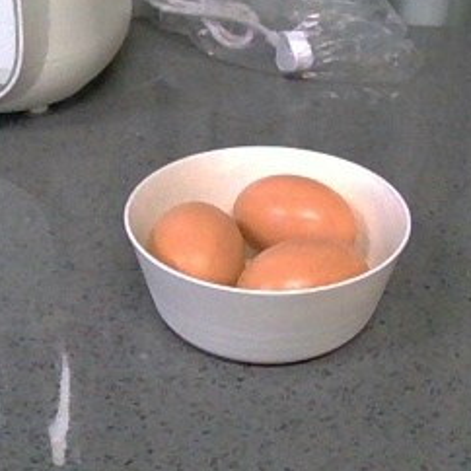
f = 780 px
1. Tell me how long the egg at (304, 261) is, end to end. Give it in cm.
4.7
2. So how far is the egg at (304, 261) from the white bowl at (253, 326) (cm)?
3.2
